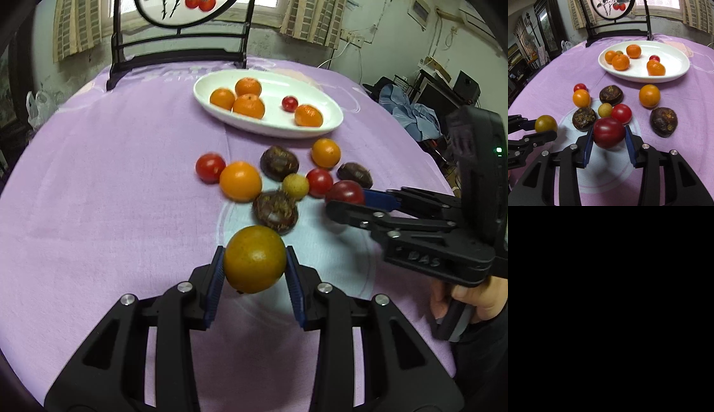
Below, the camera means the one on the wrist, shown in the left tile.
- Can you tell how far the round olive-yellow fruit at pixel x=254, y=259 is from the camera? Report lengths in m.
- 0.097 meters from the camera.
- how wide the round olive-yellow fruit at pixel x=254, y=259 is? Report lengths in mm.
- It's about 37 millimeters across.
